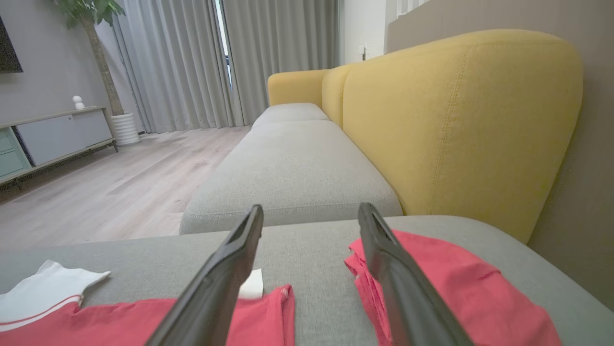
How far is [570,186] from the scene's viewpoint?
1.600 feet

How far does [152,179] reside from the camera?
5.678ft

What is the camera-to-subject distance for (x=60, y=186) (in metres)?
1.736

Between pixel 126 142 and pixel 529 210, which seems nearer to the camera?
pixel 529 210

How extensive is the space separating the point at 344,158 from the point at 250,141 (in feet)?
1.609

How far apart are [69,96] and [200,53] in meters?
1.580

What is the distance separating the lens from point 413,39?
3.805 ft

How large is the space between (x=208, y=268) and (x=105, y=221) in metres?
1.544

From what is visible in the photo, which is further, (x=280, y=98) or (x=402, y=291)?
(x=280, y=98)

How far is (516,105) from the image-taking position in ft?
1.380

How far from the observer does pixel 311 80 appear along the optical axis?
2512 millimetres

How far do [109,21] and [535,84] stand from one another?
138.07 inches

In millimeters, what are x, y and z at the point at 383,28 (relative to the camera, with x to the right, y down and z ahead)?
(495, -1068, 1516)

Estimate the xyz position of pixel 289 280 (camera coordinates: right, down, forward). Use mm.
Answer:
(-23, 108, 287)

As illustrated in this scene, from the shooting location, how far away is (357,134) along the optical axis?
43.30 inches

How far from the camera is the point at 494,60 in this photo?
1.329ft

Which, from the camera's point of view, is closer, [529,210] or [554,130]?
[554,130]

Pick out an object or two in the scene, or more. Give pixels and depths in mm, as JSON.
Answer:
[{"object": "yellow backrest", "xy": [455, 120], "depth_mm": 448}]
